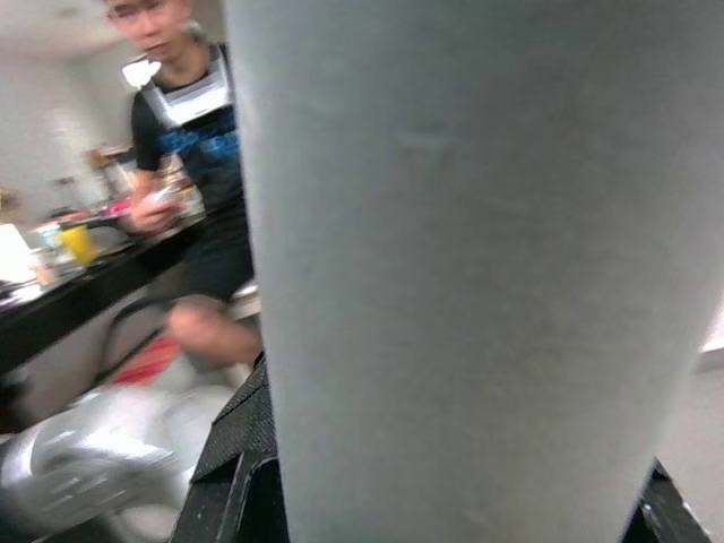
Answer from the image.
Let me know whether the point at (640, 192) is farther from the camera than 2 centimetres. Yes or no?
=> yes
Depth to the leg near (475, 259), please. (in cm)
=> around 4.1 centimetres
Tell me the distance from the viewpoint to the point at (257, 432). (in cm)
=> around 6.7 centimetres
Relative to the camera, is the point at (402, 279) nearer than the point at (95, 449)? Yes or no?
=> yes
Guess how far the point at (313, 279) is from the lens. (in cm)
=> around 4.6 centimetres
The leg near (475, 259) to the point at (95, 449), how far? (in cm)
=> around 30.1 centimetres
